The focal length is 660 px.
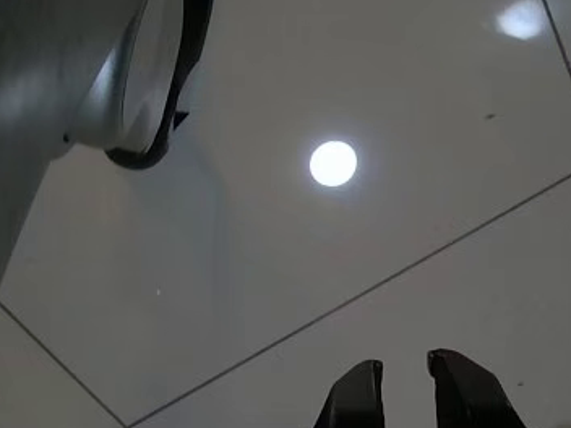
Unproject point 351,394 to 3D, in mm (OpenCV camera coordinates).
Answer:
(9, 25, 89)

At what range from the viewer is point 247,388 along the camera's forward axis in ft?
2.26

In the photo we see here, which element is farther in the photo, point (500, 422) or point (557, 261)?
point (557, 261)

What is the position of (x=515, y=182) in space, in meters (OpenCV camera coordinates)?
(0.226, -0.031, 0.635)

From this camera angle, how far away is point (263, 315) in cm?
66.2

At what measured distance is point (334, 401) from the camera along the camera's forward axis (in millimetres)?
87

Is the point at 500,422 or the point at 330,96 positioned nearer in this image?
the point at 500,422

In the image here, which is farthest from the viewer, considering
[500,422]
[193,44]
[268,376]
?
[268,376]

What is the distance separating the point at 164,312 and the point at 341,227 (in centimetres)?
19.2

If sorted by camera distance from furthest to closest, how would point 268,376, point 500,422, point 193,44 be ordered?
point 268,376
point 193,44
point 500,422

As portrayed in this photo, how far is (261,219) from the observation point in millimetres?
629

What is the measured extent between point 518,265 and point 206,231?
0.32 meters

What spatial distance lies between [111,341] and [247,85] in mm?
286

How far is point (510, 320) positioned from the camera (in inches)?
27.16

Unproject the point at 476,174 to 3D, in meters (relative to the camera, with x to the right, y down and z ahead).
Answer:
(0.185, -0.038, 0.628)

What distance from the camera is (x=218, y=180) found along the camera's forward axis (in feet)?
2.01

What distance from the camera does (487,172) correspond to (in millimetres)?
629

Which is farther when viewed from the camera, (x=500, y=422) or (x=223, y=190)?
(x=223, y=190)

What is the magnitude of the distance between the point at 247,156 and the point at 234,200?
43 millimetres

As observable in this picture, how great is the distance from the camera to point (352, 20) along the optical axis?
574mm

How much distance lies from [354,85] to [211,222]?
0.597 ft

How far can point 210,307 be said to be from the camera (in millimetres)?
656

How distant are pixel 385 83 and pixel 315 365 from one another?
0.30m
